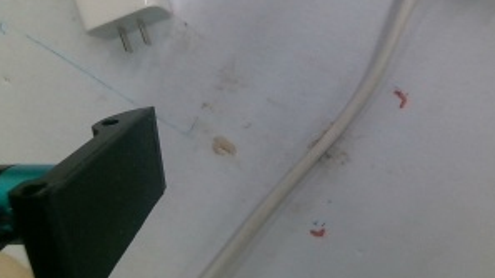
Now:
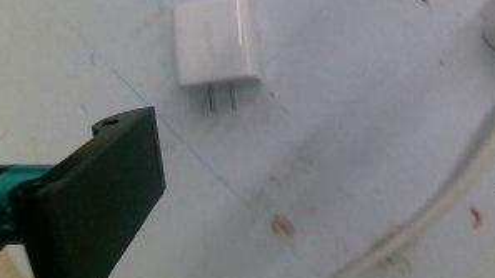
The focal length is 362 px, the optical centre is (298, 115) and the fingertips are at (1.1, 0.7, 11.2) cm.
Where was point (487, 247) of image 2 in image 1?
[416, 123]
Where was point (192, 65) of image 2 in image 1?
[93, 9]
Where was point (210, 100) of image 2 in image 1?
[124, 42]
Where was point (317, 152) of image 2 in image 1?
[241, 70]
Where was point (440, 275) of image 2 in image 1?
[377, 158]
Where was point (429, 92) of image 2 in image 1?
out of view
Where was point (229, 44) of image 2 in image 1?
out of view
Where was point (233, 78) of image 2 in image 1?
[135, 11]
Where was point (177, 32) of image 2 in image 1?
out of view
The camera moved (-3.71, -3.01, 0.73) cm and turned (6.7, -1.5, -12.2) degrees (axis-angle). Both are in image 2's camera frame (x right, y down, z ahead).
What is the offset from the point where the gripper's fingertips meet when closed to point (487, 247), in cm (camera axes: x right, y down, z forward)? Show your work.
In image 1: (416, 123)
Lens distortion: small
With the camera's turn undone = (416, 123) rotated by (-6.7, 1.5, 12.2) degrees = (419, 192)
Parallax in x = 419 − 487 = -68 px
Pixels from centre = 419 − 298 = 121 px
Depth = (focal length × move right − pixels from centre × move ahead) / parallax = (362 × (-3.71) − 121 × 0.73) / (-68) = (-1343.02 − 88.33) / (-68) = -1431.35 / (-68) = 21.0 cm
Right of the camera = (x − centre x) × depth / focal length = (487 − 298) × 21.0 / 362 = 11.0 cm
Down from the camera = (y − centre y) × depth / focal length = (247 − 115) × 21.0 / 362 = 7.7 cm
Offset = (right, down, depth) − fingertips = (11.0, 7.7, 21.0) − (1.1, 0.7, 11.2) = (9.9, 7.0, 9.8) cm
Between the fingers? no
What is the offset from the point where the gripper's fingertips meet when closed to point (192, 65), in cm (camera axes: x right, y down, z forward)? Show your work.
In image 1: (93, 9)
Lens distortion: small
With the camera's turn undone = (93, 9) rotated by (-6.7, 1.5, 12.2) degrees = (133, 17)
Parallax in x = 133 − 192 = -59 px
Pixels from centre = 133 − 298 = -165 px
Depth = (focal length × move right − pixels from centre × move ahead) / parallax = (362 × (-3.71) − (-165) × 0.73) / (-59) = (-1343.02 − (-120.45)) / (-59) = -1222.57 / (-59) = 20.7 cm
Right of the camera = (x − centre x) × depth / focal length = (192 − 298) × 20.7 / 362 = -6.1 cm
Down from the camera = (y − centre y) × depth / focal length = (65 − 115) × 20.7 / 362 = -2.9 cm
Offset = (right, down, depth) − fingertips = (-6.1, -2.9, 20.7) − (1.1, 0.7, 11.2) = (-7.2, -3.6, 9.5) cm
Between the fingers? no
